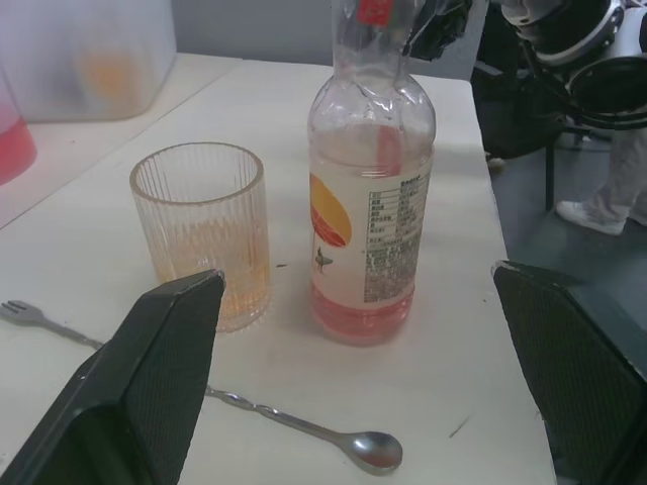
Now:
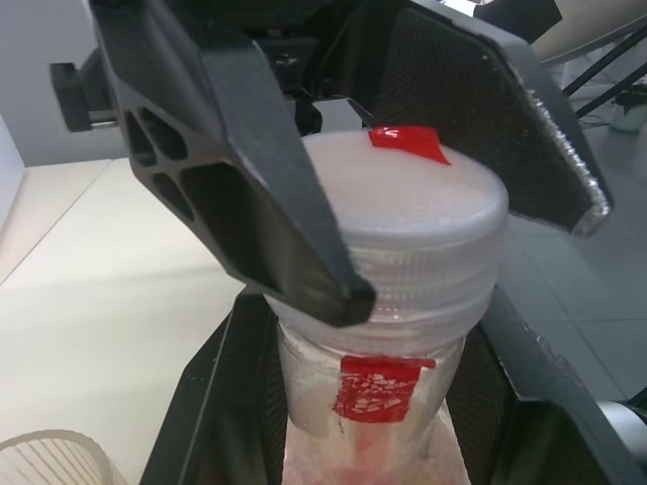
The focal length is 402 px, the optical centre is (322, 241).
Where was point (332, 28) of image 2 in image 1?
out of view
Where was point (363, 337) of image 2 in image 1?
out of view
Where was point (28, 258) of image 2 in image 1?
[178, 111]
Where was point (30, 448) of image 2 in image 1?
[219, 152]
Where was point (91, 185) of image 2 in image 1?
[226, 75]
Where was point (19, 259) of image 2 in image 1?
[171, 111]
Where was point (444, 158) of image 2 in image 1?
out of view
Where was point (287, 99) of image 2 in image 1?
out of view
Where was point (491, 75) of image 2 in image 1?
out of view
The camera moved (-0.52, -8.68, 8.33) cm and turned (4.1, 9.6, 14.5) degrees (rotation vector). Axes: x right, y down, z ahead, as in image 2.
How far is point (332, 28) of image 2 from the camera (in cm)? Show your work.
In image 1: out of view, so can't triangulate
Depth: about 9.1 cm
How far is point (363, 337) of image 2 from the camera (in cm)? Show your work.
In image 1: out of view, so can't triangulate
Depth: about 5.3 cm
